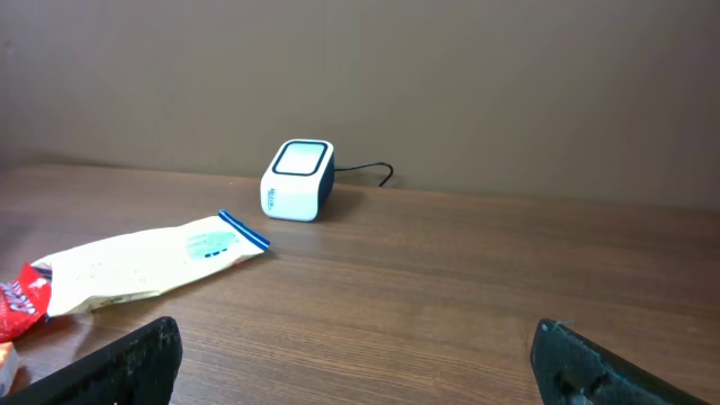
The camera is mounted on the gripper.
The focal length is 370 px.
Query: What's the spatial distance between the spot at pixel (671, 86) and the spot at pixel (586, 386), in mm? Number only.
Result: 588
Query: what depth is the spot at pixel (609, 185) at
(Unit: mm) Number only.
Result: 552
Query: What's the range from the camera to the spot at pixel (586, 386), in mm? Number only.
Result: 73
